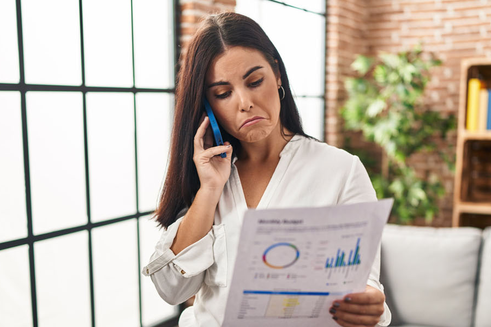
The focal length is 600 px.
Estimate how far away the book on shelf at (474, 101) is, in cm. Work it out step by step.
Edges: (476, 78), (472, 131)
Physical size ≈ 34.1 cm
Size in pixels = sqrt((476 - 472)^2 + (131 - 78)^2) = 53 px
Depth = focal length * physical size / size in pixels = 600 * 34.1 / 53 = 386.0 cm
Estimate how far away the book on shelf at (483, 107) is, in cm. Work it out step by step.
Edges: (484, 89), (482, 131)
Physical size ≈ 26.8 cm
Size in pixels = sqrt((484 - 482)^2 + (131 - 89)^2) = 42 px
Depth = focal length * physical size / size in pixels = 600 * 26.8 / 42 = 382.9 cm
